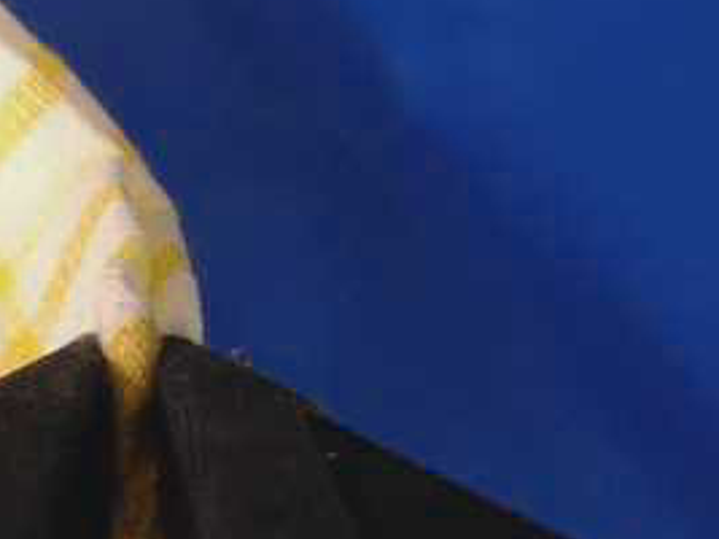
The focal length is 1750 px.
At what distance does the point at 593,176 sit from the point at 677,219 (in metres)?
0.013

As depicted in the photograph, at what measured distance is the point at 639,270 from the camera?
25.0cm

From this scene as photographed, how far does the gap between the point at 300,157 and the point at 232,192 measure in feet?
0.037

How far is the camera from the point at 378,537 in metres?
0.097

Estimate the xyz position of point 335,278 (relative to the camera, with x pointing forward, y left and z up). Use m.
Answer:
(0.253, 0.004, -0.001)

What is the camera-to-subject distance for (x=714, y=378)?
24.3 cm

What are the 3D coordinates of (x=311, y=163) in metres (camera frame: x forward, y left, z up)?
(0.260, 0.007, 0.016)

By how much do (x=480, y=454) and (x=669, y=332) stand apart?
3.1 centimetres

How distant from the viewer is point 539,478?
0.784 feet

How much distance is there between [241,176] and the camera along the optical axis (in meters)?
0.260

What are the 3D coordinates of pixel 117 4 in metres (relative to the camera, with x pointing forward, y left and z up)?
(0.274, 0.038, 0.042)

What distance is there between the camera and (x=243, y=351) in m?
0.248

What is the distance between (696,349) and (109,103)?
0.094 metres

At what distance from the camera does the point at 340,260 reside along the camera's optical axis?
25.4 cm

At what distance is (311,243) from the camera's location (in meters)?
0.255

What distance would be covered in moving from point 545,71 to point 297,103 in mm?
37

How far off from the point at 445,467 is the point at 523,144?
50 millimetres

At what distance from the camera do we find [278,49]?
0.881ft
